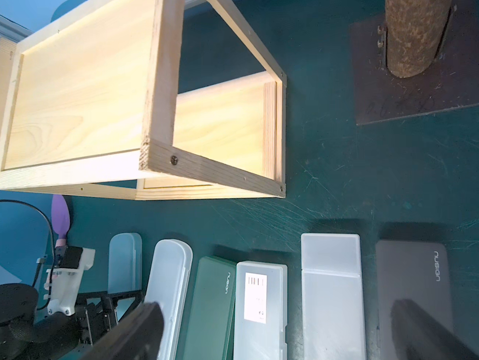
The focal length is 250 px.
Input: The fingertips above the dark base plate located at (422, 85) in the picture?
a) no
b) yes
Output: a) no
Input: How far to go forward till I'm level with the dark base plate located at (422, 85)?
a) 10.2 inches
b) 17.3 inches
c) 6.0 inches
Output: a) 10.2 inches
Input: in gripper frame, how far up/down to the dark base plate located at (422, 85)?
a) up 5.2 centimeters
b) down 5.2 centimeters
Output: a) up 5.2 centimeters
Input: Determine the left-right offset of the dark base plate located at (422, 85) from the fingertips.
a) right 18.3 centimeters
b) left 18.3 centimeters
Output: a) right 18.3 centimeters
